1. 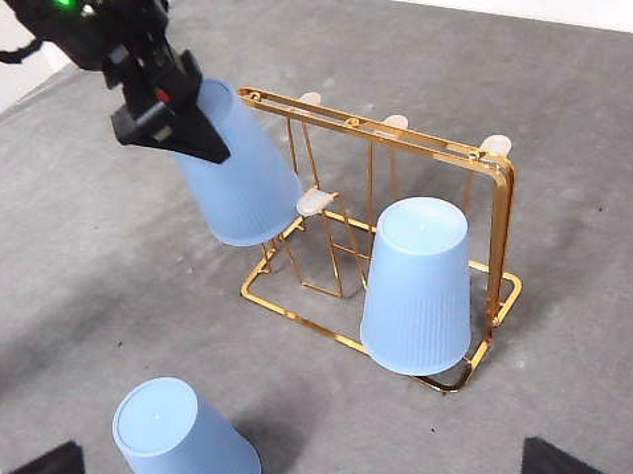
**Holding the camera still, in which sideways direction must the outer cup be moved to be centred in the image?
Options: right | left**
right

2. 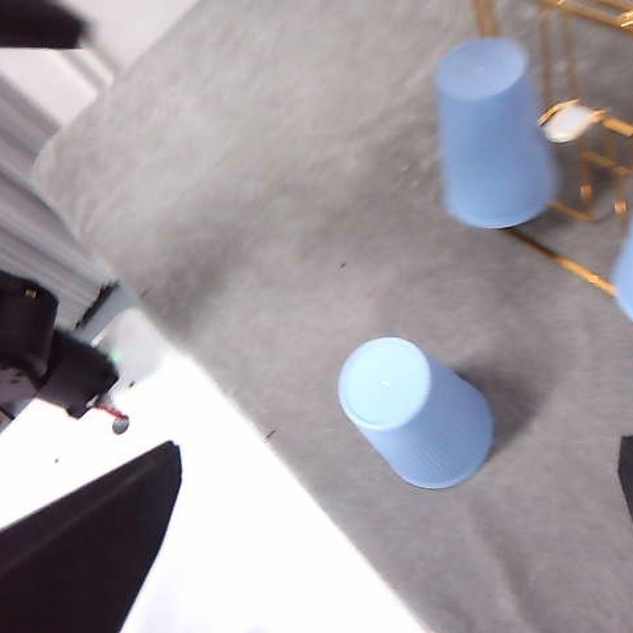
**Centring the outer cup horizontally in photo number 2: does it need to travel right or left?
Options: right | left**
left

